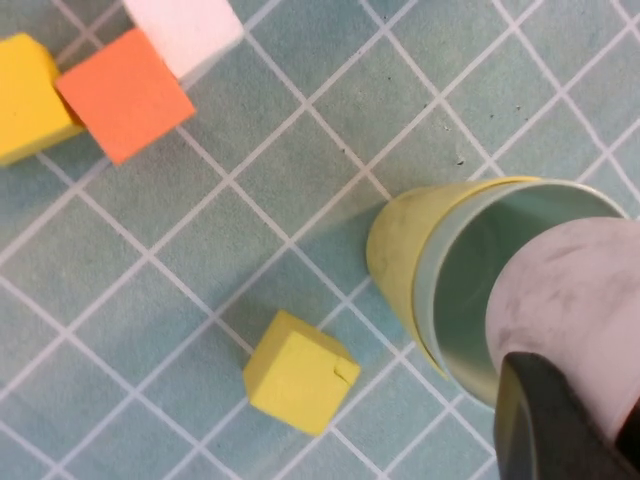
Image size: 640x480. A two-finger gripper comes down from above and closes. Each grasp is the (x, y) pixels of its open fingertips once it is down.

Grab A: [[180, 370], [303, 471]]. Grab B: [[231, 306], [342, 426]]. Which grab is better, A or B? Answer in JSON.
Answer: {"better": "B", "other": "slips"}

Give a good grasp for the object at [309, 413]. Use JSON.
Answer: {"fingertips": [[227, 318], [349, 417]]}

